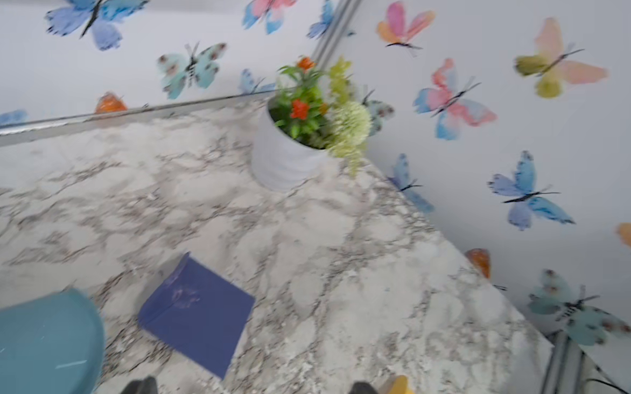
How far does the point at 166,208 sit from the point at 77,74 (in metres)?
0.227

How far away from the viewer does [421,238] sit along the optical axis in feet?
2.508

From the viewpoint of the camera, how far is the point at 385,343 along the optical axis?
54.8 cm

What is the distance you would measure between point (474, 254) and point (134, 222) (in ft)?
2.347

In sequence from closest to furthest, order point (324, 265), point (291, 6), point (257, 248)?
point (257, 248) < point (324, 265) < point (291, 6)

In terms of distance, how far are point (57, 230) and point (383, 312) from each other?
469 mm

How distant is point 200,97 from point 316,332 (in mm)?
475

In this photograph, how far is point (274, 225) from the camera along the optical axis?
57.8cm

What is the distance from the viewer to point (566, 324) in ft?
2.644

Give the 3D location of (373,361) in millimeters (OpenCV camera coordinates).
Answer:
(72, 207, 518)

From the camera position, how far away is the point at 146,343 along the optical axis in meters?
0.367

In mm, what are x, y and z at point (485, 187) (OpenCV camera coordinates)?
(331, -20, 820)

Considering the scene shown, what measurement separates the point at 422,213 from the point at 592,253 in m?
0.289

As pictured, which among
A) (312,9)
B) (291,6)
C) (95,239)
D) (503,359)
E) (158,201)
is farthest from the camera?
(312,9)

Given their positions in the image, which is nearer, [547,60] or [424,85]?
[547,60]

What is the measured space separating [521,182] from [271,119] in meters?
0.504

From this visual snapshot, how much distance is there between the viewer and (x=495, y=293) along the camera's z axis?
0.775m

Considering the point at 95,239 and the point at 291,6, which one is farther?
the point at 291,6

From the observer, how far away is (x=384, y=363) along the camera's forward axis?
52.6 centimetres

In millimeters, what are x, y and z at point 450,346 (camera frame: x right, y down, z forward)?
(198, 215, 615)

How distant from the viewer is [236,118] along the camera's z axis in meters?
0.707

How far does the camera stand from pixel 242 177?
0.608m

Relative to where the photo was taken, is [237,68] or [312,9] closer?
[237,68]
